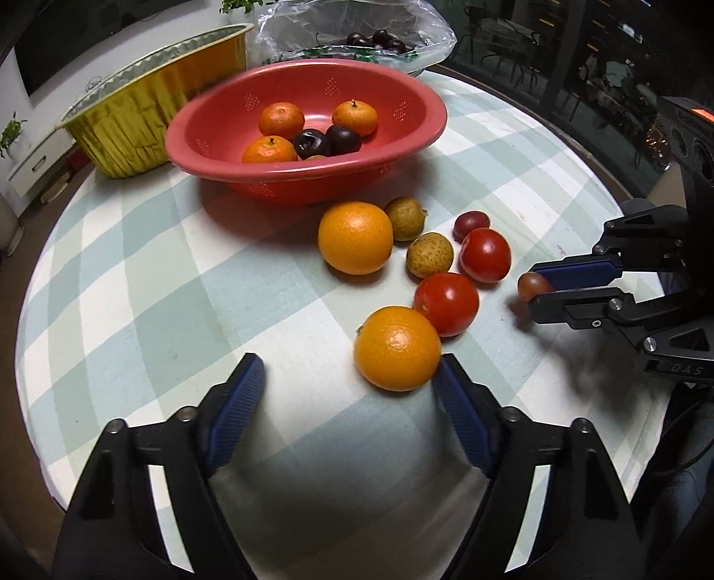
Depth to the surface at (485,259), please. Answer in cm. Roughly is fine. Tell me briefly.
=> The surface at (485,259) appears at a camera distance of 13 cm.
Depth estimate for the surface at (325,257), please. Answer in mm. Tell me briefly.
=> The surface at (325,257) sits 136 mm from the camera.
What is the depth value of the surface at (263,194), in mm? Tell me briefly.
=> Looking through the camera, the surface at (263,194) is about 150 mm away.
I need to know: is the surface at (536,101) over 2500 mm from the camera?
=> no
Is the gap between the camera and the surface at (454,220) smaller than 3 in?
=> no
